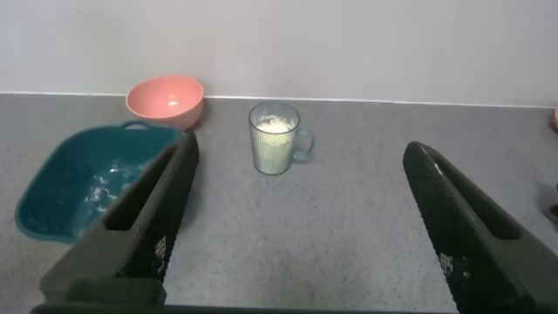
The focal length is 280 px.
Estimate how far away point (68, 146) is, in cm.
43.7
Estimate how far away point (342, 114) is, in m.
0.661
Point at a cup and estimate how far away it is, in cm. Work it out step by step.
Position in the image: (270, 112)
Edge pixels: (278, 101), (285, 169)
Size in the image = √((285 − 278)² + (169 − 101)²) = 68 px
True size ≈ 12.1 cm
Depth = focal length × true size / size in the image = 280 × 12.1 / 68 = 49.8 cm
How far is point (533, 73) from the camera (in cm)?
66.2
